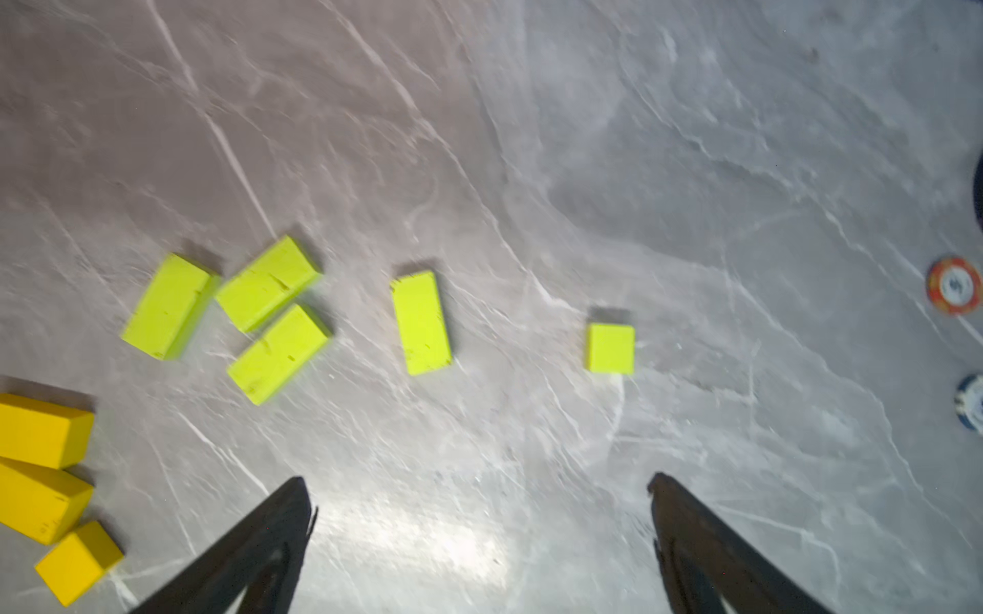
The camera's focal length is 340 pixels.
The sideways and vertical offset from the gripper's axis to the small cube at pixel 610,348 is 85mm right and 43mm down.
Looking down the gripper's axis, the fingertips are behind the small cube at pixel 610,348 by 133mm.
